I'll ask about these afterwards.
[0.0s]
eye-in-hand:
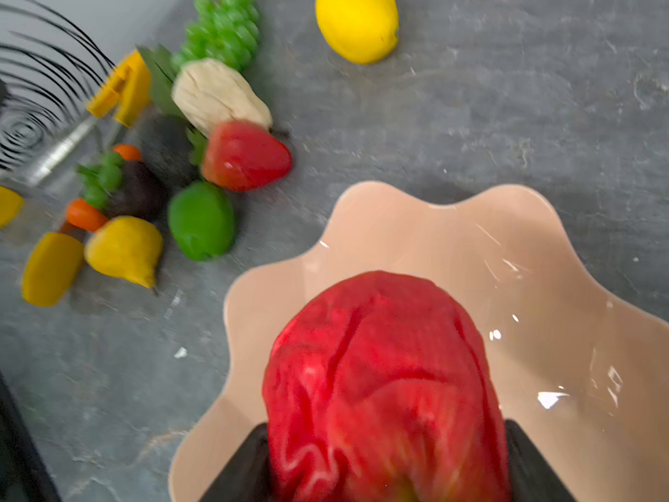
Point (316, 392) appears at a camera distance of 7.5 centimeters.
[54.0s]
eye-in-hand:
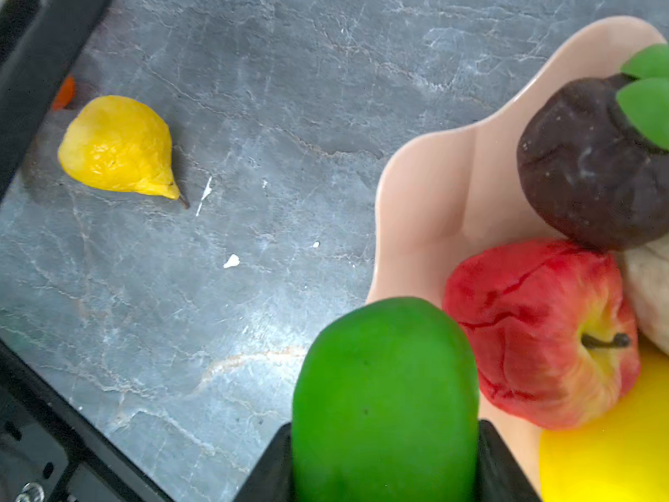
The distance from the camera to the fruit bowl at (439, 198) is 16.1 centimeters.
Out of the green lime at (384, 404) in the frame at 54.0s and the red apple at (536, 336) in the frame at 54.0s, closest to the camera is the green lime.
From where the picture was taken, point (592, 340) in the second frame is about 12.2 centimeters away.
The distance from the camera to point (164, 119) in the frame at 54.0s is 26.2 centimeters.
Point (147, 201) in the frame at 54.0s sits 26.4 centimeters from the camera.
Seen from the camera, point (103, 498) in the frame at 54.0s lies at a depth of 26.6 centimeters.
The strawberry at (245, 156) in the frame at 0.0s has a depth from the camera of 32.6 centimeters.
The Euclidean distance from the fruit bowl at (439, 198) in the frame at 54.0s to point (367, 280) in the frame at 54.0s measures 7.5 centimeters.
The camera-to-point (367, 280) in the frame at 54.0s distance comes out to 21.9 centimeters.
